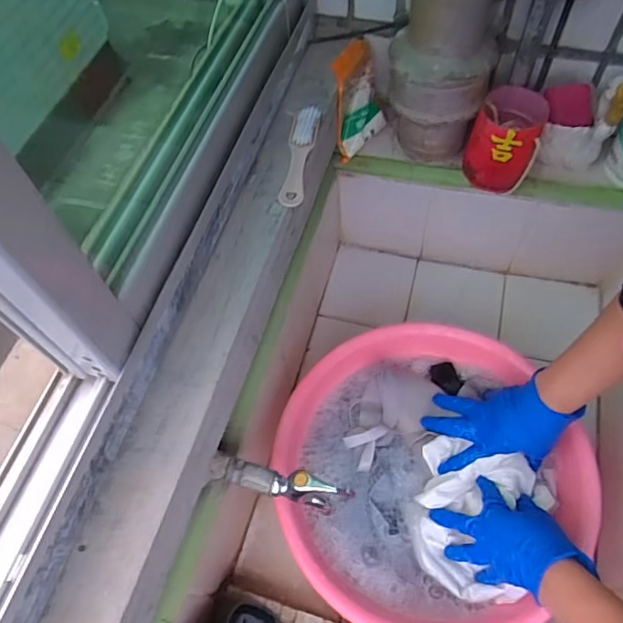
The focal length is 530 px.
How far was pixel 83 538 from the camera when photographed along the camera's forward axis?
0.460 metres

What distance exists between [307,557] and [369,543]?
0.084 m

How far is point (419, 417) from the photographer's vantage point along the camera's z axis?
0.720 meters

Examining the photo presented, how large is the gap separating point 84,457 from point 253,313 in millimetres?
231

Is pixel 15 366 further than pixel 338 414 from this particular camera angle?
No

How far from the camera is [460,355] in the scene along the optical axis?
2.459 ft

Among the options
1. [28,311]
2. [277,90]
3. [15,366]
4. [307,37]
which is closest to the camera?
[28,311]

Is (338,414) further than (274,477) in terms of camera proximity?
Yes

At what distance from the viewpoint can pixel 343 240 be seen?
0.999 metres

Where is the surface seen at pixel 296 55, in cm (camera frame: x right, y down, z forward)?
(-2.2, -36.6, 75.3)

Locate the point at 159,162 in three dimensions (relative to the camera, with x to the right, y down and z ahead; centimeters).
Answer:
(-15.3, -15.0, 53.0)

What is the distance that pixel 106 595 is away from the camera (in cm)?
44.3

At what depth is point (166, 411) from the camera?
1.701 feet

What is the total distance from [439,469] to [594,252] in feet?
1.514

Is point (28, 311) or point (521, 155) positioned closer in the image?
point (28, 311)

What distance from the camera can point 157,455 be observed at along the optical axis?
502 mm

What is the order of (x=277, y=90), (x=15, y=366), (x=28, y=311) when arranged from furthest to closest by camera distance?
(x=277, y=90), (x=15, y=366), (x=28, y=311)

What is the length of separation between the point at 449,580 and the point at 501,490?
0.403ft

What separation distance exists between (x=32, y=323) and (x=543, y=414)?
21.60 inches

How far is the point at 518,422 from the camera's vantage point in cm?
63.8

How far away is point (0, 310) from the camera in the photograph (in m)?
0.387

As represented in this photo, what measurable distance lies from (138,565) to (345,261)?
660 mm

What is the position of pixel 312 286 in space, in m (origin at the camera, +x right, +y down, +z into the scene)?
(0.003, -0.046, 0.973)
